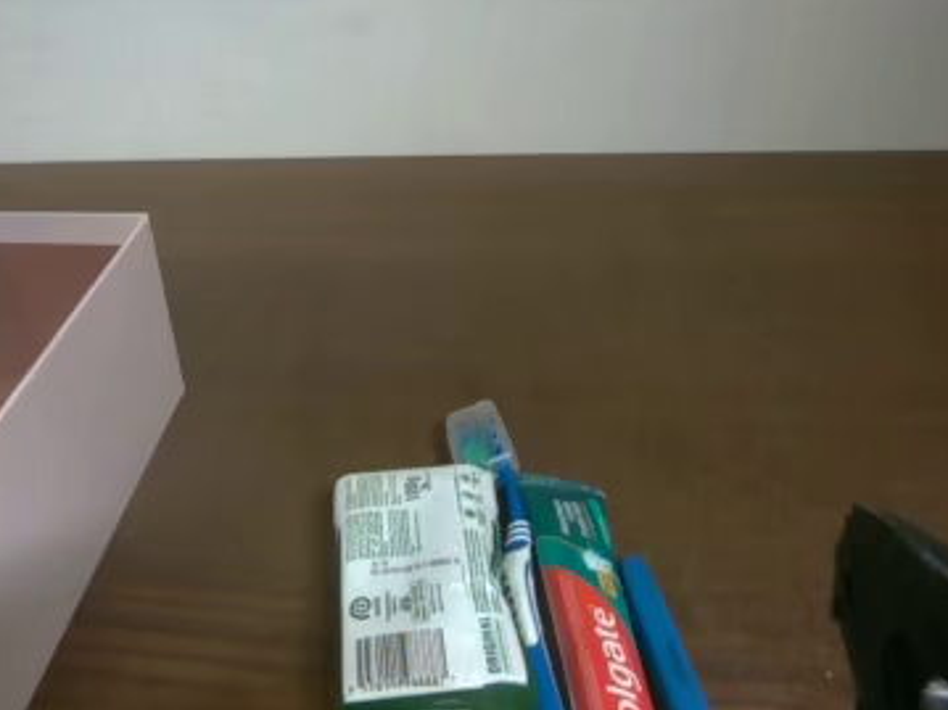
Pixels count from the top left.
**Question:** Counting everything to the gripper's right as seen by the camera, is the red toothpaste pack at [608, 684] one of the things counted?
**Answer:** yes

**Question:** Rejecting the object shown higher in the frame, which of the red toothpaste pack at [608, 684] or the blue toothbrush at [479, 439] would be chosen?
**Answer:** the red toothpaste pack

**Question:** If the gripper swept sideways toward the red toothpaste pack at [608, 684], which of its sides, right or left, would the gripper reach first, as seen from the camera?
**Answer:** left

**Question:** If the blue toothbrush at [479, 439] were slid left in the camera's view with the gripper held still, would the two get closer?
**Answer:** yes

